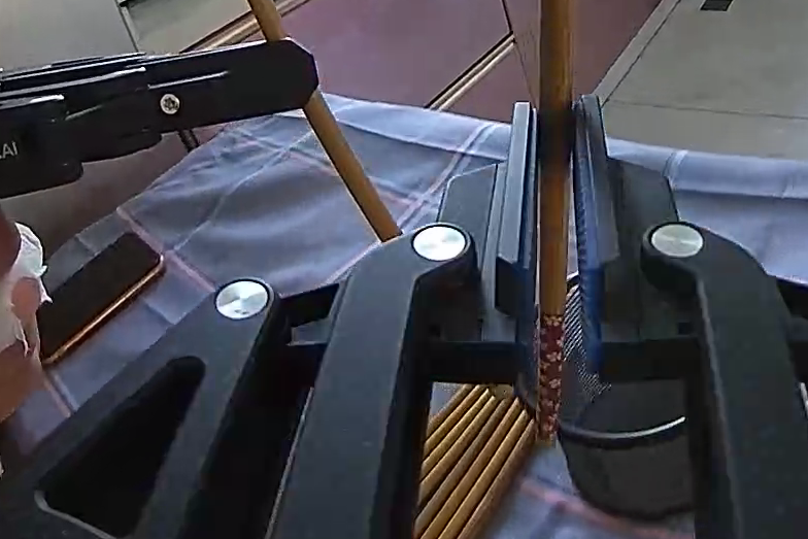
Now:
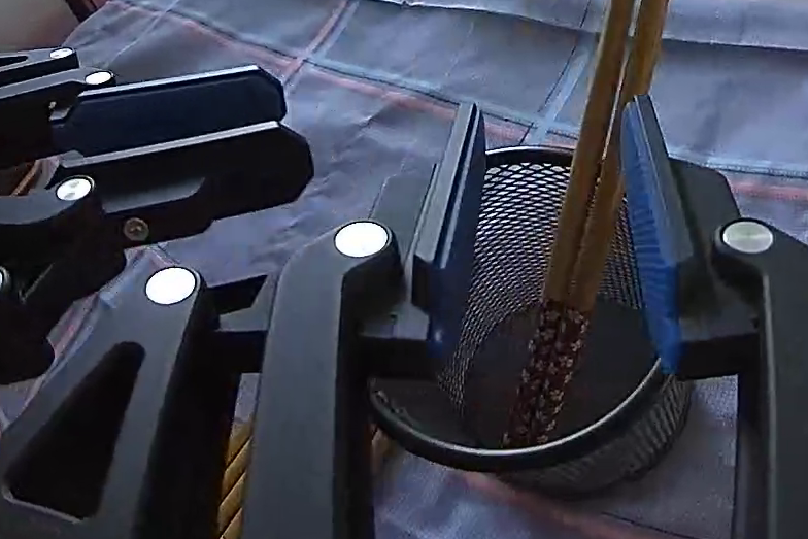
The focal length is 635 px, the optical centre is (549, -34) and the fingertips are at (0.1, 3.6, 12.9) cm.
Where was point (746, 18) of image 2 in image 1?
[789, 175]
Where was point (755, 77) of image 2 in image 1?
[794, 220]
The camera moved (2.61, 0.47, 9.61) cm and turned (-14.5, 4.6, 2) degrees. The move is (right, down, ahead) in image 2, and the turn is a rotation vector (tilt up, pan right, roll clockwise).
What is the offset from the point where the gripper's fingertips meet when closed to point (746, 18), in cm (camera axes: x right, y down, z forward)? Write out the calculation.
Same point in image 1: (789, 175)
Lens distortion: too large to triangulate
Estimated depth: about 30.7 cm
Right of the camera: about 9.9 cm
Down from the camera: about 2.6 cm
From the fingertips = (right, down, depth) - fingertips = (9.9, 2.6, 30.7) - (0.1, 3.6, 12.9) = (9.8, -1.0, 17.8) cm
Is that point where the fingertips would close? no
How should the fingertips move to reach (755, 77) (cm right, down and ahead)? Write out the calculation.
Same point in image 1: (794, 220)
Lens distortion: too large to triangulate
Estimated depth: about 28.2 cm
Right of the camera: about 9.6 cm
Down from the camera: about 5.2 cm
From the fingertips = (right, down, depth) - fingertips = (9.6, 5.2, 28.2) - (0.1, 3.6, 12.9) = (9.5, 1.6, 15.3) cm
Is that point where the fingertips would close? no
